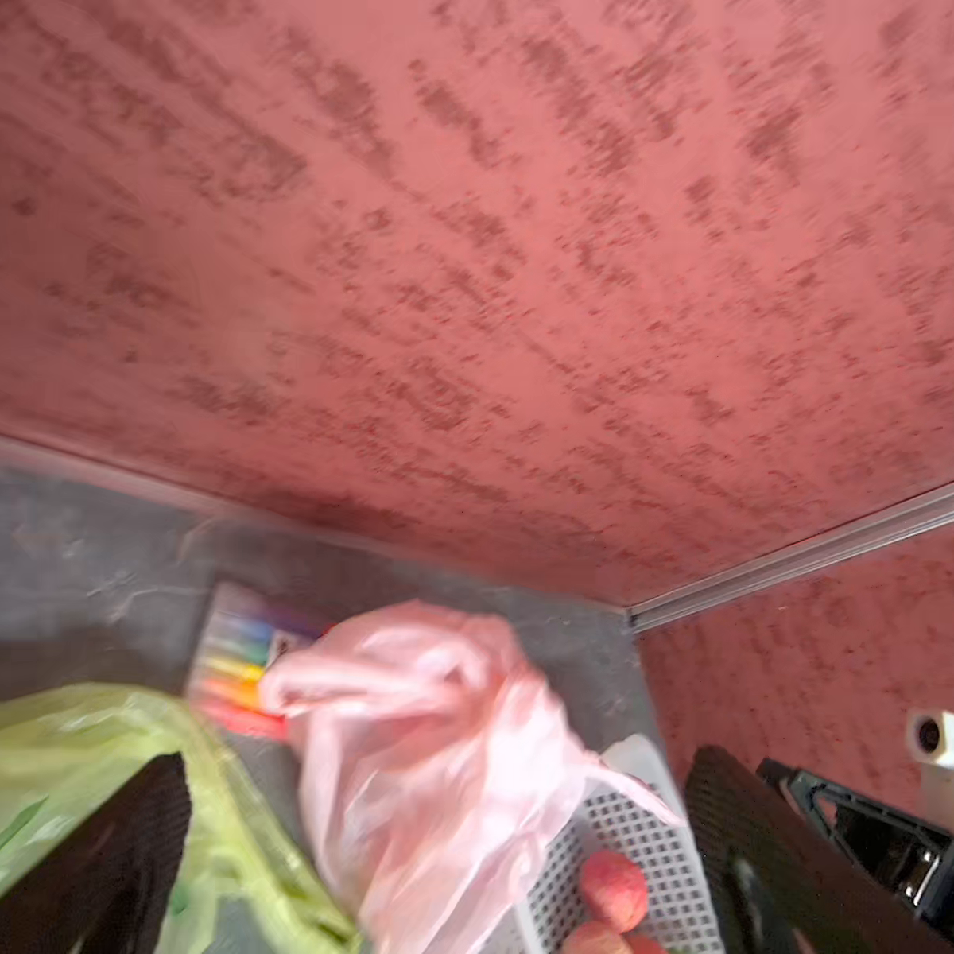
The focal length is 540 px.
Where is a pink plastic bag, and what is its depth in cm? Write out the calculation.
Pixel: (446, 766)
Edge pixels: (313, 844), (555, 695)
Span in the image = √((555 − 313)² + (844 − 695)²) = 284 px
Physical span ≈ 19.1 cm
Depth = focal length × physical span ÷ span in the image = 540 × 19.1 ÷ 284 = 36.3 cm
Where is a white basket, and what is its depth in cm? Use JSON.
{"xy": [610, 823], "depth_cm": 56.5}
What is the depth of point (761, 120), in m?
0.252
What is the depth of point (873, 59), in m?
0.235
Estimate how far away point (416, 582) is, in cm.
57.8
